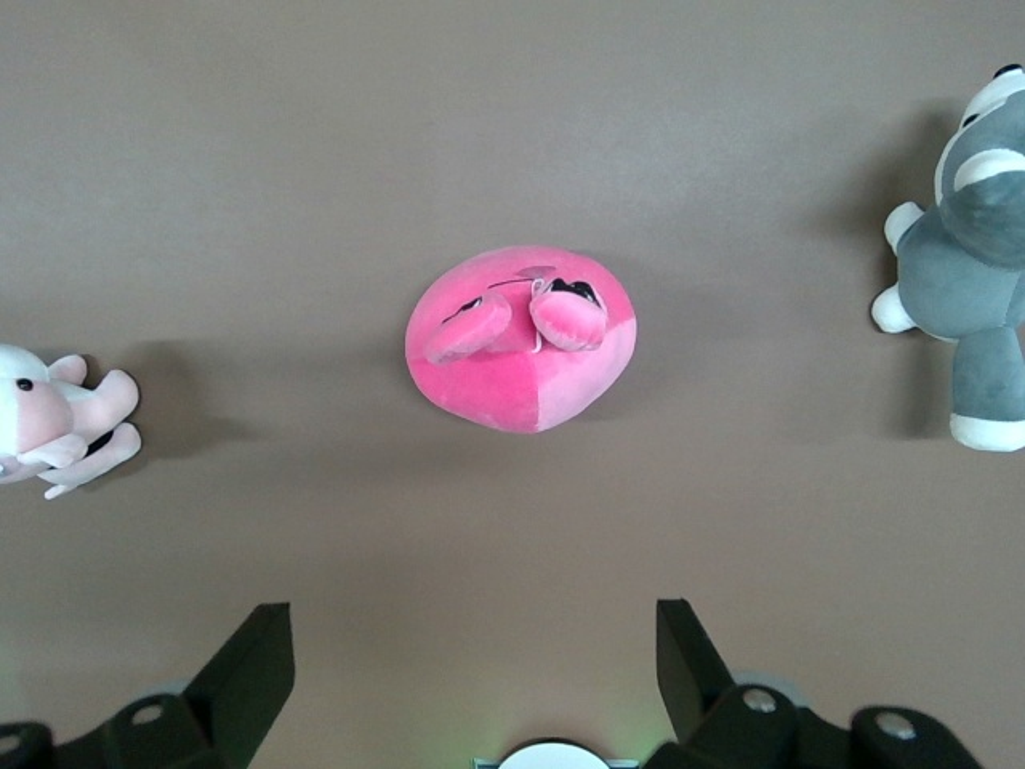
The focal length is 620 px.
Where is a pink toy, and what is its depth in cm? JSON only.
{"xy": [522, 338], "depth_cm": 42.5}
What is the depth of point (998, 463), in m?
0.580
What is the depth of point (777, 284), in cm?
55.7
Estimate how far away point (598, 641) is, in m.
0.647
